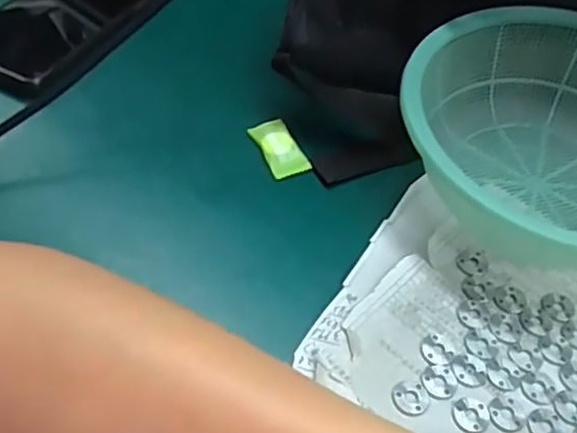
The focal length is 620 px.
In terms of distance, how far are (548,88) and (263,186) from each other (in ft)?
0.68

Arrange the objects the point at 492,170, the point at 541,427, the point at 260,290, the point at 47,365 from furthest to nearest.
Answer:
1. the point at 492,170
2. the point at 260,290
3. the point at 541,427
4. the point at 47,365

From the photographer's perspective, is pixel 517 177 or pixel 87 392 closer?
pixel 87 392

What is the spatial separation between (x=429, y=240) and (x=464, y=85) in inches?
4.83

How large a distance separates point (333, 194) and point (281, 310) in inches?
3.39

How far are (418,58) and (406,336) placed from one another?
6.26 inches

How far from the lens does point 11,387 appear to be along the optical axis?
0.766 ft

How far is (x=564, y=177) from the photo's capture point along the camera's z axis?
0.39 metres

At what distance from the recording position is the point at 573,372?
30.4 cm

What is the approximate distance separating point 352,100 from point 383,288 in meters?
0.13

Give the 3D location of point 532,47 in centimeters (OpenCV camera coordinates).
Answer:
(15.9, -11.0, 40.5)

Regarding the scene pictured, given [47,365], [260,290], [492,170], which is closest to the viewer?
[47,365]

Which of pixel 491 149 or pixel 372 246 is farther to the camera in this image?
pixel 491 149

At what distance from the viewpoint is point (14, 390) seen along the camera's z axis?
0.23 metres

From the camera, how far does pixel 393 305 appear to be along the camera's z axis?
322 millimetres

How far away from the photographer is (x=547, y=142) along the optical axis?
16.05 inches

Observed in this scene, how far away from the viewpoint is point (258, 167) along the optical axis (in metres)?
0.38

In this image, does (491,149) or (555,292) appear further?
(491,149)

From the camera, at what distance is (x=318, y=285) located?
32.7 cm

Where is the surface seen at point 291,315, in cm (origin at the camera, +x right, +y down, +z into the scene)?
(0.2, 5.1, 31.8)

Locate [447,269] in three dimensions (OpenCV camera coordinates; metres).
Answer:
(0.089, 0.030, 0.340)

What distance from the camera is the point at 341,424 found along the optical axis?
0.23 m

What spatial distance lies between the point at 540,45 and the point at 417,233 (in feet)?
0.52
